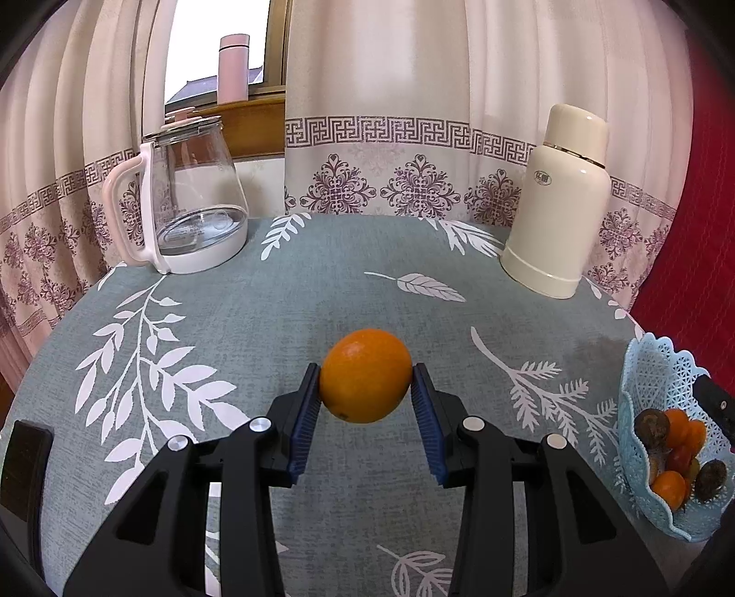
Operator: What distance separates the desk at (294, 302) from the camera?
Robot: 10.5 in or so.
Operator: For this image, determine the depth of pixel (397, 426).
Robot: Estimated at 6.7 in.
Operator: Can you tell how far pixel (372, 142) is from the camera?
Robot: It's about 17.4 in away.
Operator: How far away from the viewer does pixel (545, 319) sit?
Robot: The depth is 10.5 in.
Operator: How far is pixel (424, 187) from where the picture was taken?
Robot: 19.1 in or so.
Operator: What is the Euclidean distance between the desk at (294, 302) and pixel (414, 120)?
Robot: It comes to 14.9 in.
Operator: Please tell me whether pixel (397, 507) or pixel (369, 457) is farther from the camera.
Robot: Pixel (369, 457) is the more distant one.
